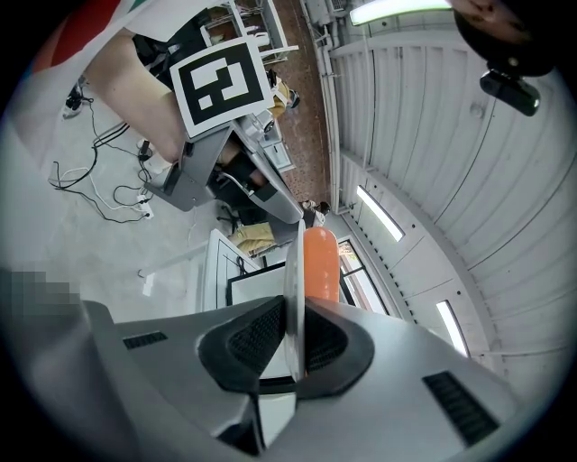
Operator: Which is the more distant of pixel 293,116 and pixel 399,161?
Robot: pixel 293,116
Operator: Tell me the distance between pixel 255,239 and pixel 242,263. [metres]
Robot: 1.29
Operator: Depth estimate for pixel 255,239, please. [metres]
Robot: 2.05
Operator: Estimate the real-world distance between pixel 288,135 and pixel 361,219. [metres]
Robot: 2.66
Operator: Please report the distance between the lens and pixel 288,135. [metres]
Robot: 2.39
